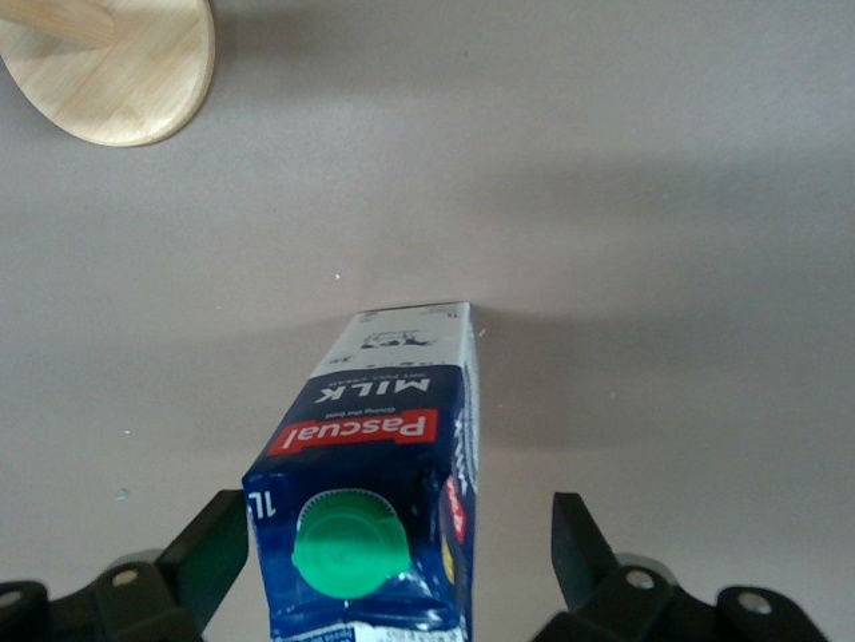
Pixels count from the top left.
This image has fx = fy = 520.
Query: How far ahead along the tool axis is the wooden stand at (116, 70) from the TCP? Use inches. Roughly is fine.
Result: Estimated 6 inches.
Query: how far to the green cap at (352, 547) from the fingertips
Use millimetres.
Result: 17 millimetres.
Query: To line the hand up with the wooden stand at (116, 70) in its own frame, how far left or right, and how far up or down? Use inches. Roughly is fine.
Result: The in-plane displacement from the gripper axis to the wooden stand at (116, 70) amounts to 7 inches to the left and 8 inches up.
